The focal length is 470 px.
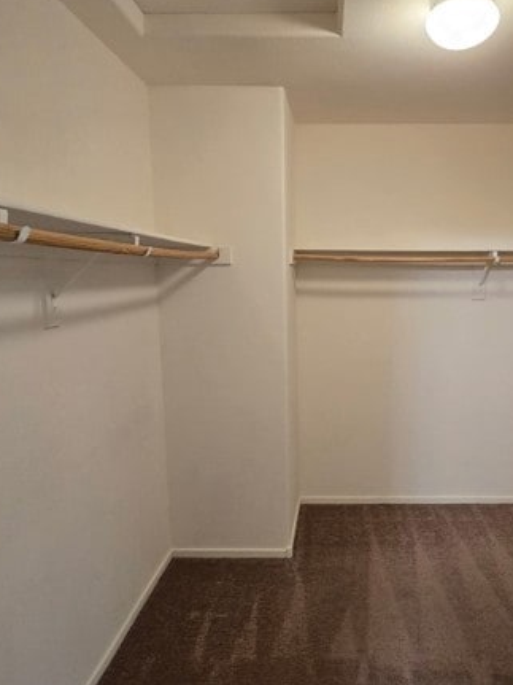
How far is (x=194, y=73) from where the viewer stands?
7.44ft

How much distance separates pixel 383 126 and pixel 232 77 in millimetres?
1039

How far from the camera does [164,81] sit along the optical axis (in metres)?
2.40

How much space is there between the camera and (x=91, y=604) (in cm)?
190

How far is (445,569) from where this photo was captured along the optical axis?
92.1 inches

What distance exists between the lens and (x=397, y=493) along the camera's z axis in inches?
120

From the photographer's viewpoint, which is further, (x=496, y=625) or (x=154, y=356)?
(x=154, y=356)

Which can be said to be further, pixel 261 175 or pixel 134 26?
pixel 261 175

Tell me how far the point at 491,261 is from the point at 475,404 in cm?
96

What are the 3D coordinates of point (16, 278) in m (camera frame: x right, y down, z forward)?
(-0.68, -0.18, 1.52)

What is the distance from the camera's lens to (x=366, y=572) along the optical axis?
93.7 inches

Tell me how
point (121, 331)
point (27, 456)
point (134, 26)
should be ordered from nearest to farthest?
point (27, 456) → point (134, 26) → point (121, 331)

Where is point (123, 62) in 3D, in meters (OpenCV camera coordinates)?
(-0.55, -1.23, 2.20)

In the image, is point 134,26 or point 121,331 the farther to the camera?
point 121,331

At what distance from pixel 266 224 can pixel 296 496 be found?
1.67 metres

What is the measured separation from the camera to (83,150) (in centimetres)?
187

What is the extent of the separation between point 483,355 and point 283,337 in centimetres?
138

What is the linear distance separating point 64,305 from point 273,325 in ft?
3.45

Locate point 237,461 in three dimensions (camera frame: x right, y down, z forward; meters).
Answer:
(-0.07, 0.65, 2.60)

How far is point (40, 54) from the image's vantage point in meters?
1.61

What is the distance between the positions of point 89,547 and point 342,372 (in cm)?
174

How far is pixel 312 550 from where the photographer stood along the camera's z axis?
2.62 meters

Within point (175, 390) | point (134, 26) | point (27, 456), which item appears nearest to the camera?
point (27, 456)
